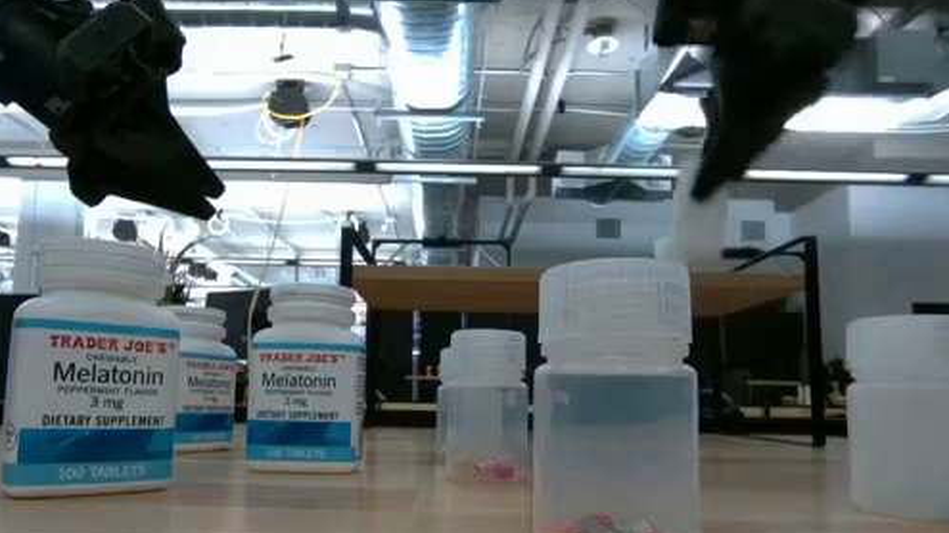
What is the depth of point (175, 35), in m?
0.416
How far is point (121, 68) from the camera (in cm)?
36.5
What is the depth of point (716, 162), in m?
0.381
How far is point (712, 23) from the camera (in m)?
0.392
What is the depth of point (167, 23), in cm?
41.5
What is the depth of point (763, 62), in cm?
34.9
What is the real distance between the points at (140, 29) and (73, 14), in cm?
9.0
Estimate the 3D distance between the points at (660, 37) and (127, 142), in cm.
35.2
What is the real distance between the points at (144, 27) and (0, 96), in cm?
13.3
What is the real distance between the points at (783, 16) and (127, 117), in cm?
36.5
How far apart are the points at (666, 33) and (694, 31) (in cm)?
1.9
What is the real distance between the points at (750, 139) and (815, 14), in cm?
7.9
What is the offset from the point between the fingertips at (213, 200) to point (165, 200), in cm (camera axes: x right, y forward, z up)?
-3.5, 0.4, 0.1
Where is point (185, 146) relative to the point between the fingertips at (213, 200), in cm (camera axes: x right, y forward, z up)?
-0.6, -3.3, 2.7
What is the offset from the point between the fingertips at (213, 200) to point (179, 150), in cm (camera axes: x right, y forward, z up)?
-0.9, -3.6, 2.4
